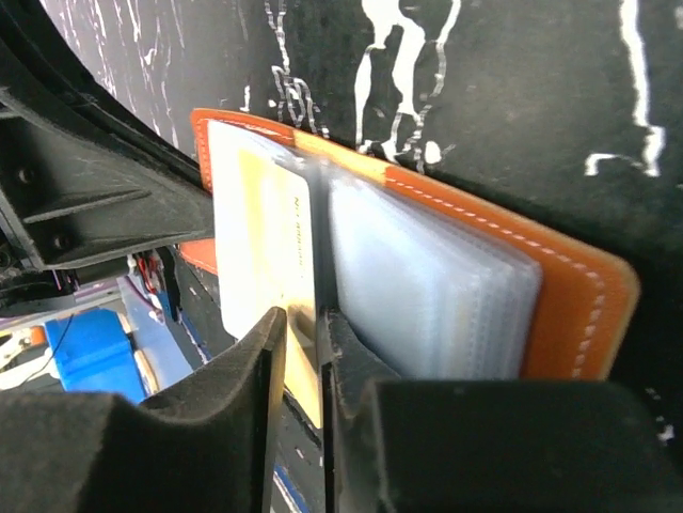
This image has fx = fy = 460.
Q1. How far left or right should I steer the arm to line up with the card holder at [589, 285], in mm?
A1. Right 49 mm.

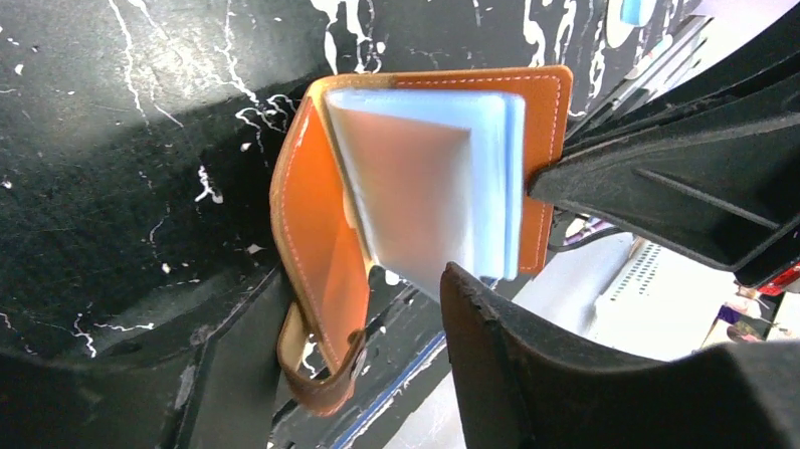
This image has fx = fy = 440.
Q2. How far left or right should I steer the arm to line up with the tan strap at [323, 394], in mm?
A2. Left 11 mm.

